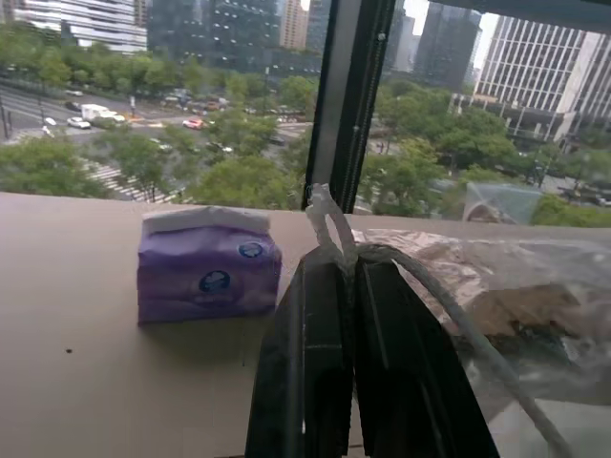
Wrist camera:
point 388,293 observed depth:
2.9 inches.
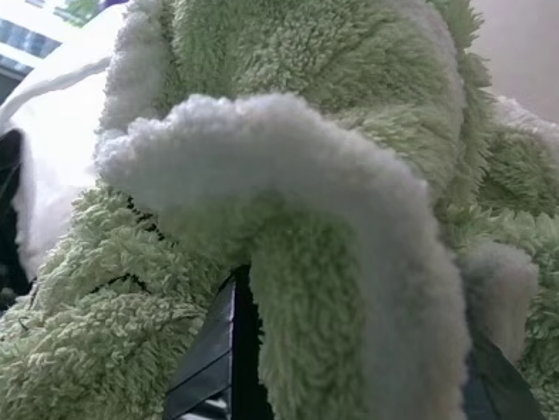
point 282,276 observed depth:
2.4 inches.
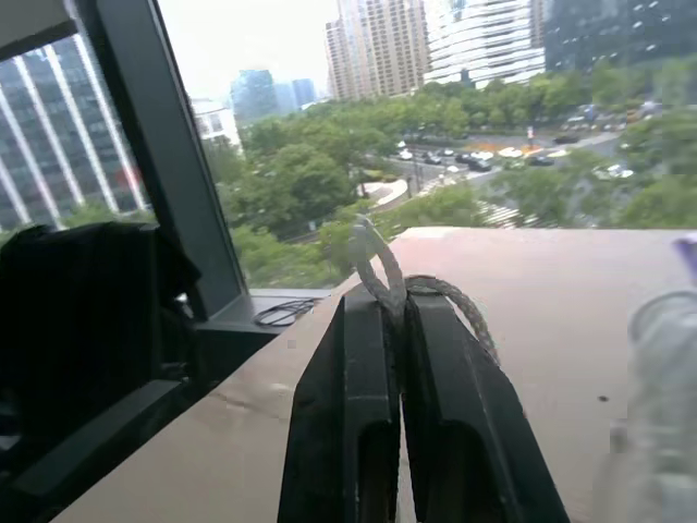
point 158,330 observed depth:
34.9 inches.
